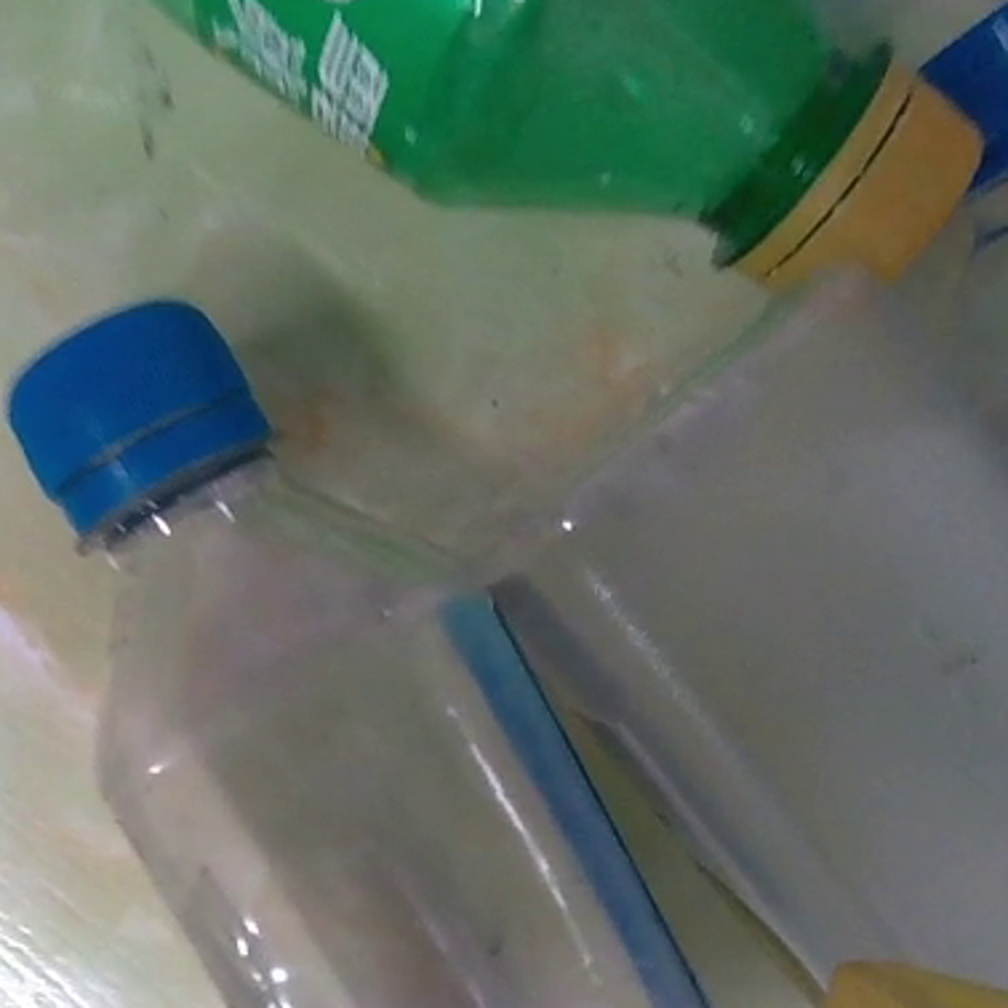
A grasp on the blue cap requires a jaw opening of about 2.9 cm.
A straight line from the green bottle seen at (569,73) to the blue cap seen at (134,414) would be 6.3 cm long.
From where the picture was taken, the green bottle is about 11.5 cm away.
